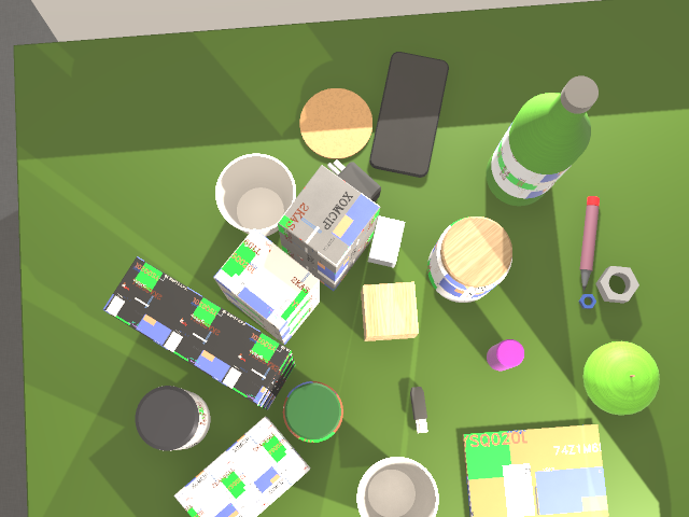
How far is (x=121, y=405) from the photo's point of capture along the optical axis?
118.5 cm

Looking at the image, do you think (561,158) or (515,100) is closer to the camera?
(561,158)

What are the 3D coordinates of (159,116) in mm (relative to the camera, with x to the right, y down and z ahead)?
(-220, -169, 1243)

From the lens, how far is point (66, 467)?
1.17 metres

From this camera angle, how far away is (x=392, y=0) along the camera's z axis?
1514 mm

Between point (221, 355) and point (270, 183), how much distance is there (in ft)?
0.95

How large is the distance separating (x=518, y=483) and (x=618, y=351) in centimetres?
18.3

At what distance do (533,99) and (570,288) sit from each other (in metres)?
0.26

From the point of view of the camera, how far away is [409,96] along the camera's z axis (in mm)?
1246

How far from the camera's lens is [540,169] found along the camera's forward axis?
1072 mm

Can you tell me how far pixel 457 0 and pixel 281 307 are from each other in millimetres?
695

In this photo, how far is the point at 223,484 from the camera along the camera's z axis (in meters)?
1.12

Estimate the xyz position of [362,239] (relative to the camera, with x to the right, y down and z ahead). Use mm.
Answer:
(19, -20, 1101)

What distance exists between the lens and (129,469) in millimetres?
1173

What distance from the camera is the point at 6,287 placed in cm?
211.7

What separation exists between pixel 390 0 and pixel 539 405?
2.112ft

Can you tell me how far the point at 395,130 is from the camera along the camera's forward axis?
4.063 ft

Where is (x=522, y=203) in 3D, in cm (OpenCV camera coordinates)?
(20.6, -6.4, 121.9)

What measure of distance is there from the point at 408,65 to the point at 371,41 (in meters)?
0.06

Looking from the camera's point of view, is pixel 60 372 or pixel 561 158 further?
pixel 60 372
